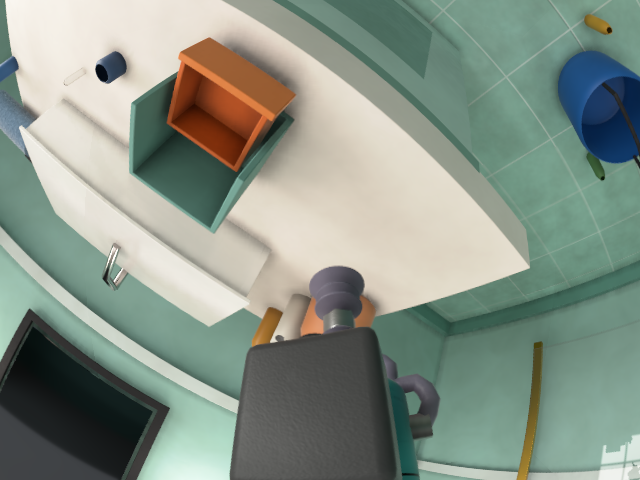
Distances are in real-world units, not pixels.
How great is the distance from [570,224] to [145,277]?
2017mm

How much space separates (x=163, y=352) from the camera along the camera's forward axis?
134.8 centimetres

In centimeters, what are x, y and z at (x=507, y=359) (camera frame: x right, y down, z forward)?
(137.8, 87.9, 179.0)

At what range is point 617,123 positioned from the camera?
730 millimetres

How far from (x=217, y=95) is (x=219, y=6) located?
134mm

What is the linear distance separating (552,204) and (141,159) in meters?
1.717

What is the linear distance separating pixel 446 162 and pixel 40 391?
1818 millimetres

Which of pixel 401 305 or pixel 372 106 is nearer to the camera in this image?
pixel 372 106

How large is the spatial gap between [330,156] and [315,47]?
16.8 centimetres

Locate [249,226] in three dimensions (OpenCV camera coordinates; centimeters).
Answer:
(-16.5, -3.2, 69.0)

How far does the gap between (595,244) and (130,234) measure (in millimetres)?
2192

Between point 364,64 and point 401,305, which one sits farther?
point 401,305

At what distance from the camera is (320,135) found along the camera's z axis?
42.7 centimetres

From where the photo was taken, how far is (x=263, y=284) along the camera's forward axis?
0.922 m

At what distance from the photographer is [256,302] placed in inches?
42.45

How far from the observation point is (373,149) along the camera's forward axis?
41.4 cm

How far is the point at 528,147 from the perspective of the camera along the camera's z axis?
1092mm

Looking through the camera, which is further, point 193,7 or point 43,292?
point 43,292

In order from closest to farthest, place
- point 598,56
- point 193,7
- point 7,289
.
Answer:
point 193,7
point 598,56
point 7,289

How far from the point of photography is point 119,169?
58.8 centimetres

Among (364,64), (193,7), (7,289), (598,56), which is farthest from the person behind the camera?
(7,289)

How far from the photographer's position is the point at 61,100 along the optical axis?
53.7cm

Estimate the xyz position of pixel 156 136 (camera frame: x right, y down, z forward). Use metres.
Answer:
(-0.258, -0.163, 0.407)
